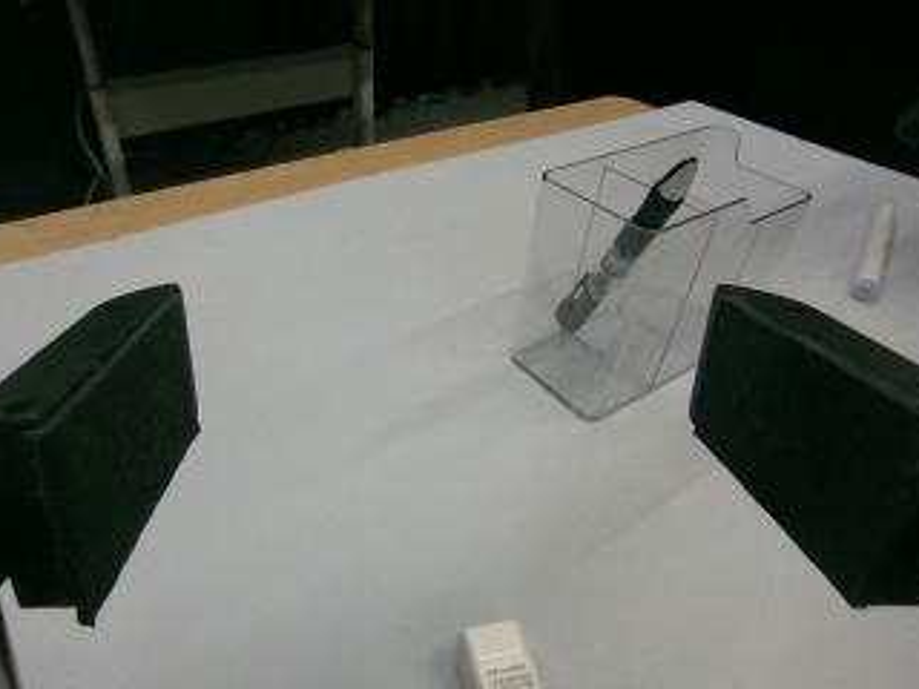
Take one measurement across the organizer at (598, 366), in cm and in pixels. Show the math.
Real size ≈ 16.4 cm
Edge pixels: (532, 374), (735, 132)
Size in pixels = sqrt((735 - 532)^2 + (374 - 132)^2) = 316 px
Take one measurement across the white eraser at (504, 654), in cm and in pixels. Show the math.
Real size ≈ 2.1 cm
Edge pixels: (460, 654), (529, 654)
Size in pixels = 529 - 460 = 69 px
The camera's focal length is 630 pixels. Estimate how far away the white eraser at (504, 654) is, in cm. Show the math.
Distance from the camera = focal length * real size / size in pixels = 630 * 2.1 / 69 = 19.2 cm
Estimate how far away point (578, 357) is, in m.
0.28
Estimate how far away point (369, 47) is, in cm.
183.2
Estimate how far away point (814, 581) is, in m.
0.23
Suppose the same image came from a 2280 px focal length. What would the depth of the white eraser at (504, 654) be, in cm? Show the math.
Distance from the camera = focal length * real size / size in pixels = 2280 * 2.1 / 69 = 69.4 cm
